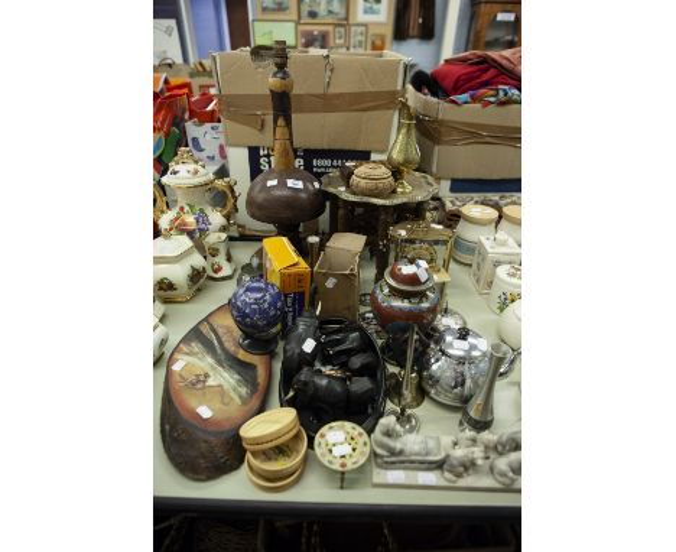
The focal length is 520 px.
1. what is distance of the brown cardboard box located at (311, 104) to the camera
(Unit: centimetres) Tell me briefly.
I'd say 124.8 centimetres.
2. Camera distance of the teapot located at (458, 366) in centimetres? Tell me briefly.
It's 91.3 centimetres away.
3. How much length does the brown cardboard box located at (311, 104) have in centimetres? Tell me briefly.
Roughly 42.0 centimetres.
